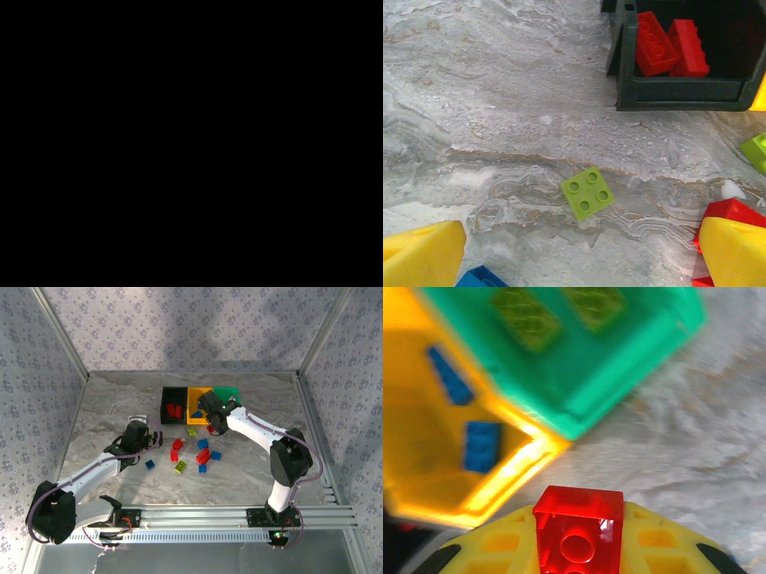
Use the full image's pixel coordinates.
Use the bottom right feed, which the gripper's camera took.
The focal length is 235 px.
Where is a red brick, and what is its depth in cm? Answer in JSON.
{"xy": [578, 516], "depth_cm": 7.8}
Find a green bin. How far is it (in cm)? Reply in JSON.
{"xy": [581, 388], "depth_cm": 15.5}
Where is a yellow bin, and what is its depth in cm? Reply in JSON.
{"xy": [419, 466], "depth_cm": 19.5}
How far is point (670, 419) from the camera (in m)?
0.18
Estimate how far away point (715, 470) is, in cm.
17.3
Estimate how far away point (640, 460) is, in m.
0.19
